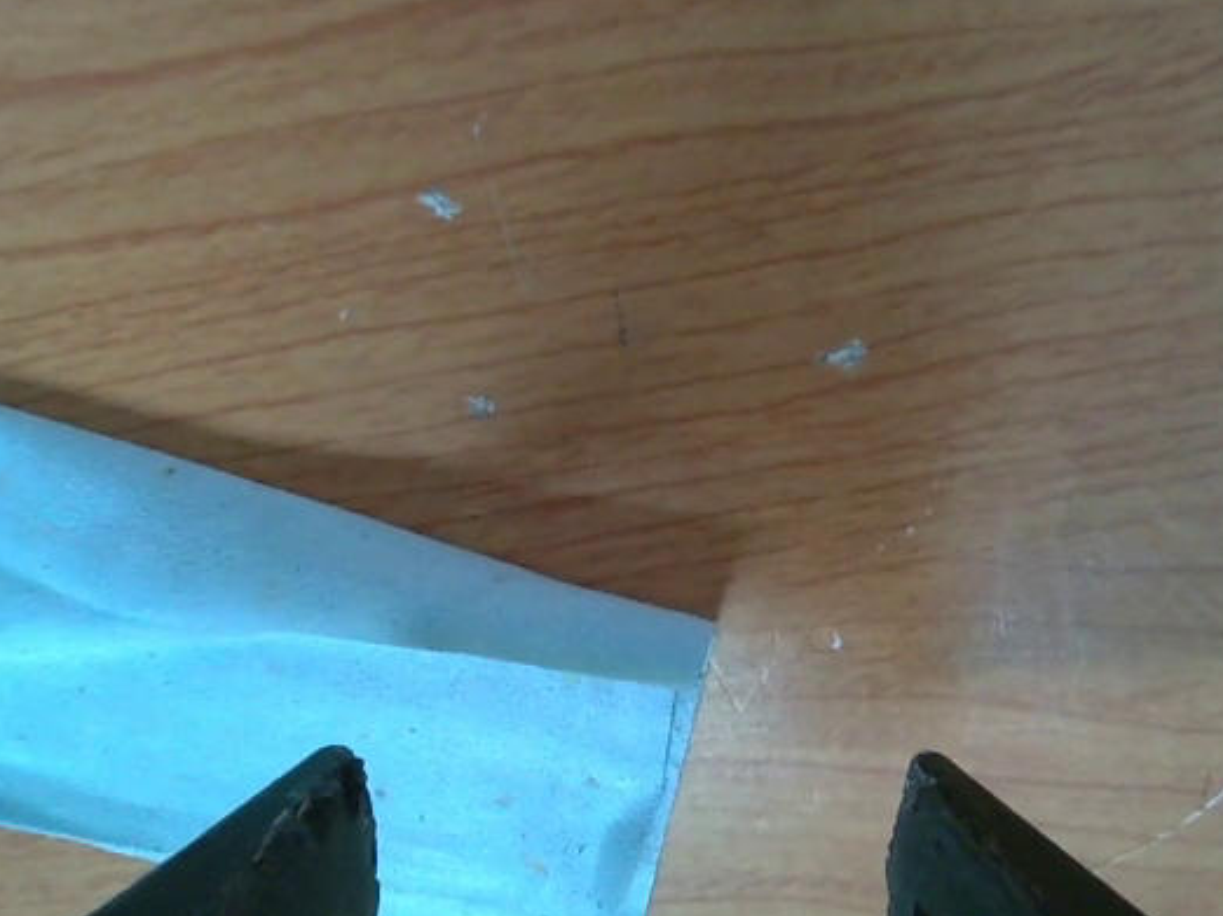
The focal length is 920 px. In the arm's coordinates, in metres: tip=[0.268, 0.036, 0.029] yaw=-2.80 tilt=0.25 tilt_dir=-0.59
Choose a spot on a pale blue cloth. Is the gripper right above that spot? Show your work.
Pale blue cloth: at (120, 631)
Going straight down, the gripper lands at: (657, 687)
Gap right in the picture: about -0.069 m
Gap up in the picture: about 0.006 m
Picture right, in the arm's axes = (cos(yaw), sin(yaw)) = (cos(-2.80), sin(-2.80)) = (-0.942, -0.335)
Picture up, in the arm's axes = (-sin(yaw), cos(yaw)) = (0.335, -0.942)
Move = gap right * picture right + gap up * picture up = -0.069 * (-0.942, -0.335) + 0.006 * (0.335, -0.942) = (0.067, 0.017) m
Goal = tip + move = (0.268, 0.036) + (0.067, 0.017) = (0.335, 0.053) m
Distance to move = sqrt(0.067^2 + 0.017^2) = 0.069 m
Lined up (within 0.02 m)? 0.069 >= 0.02, so no
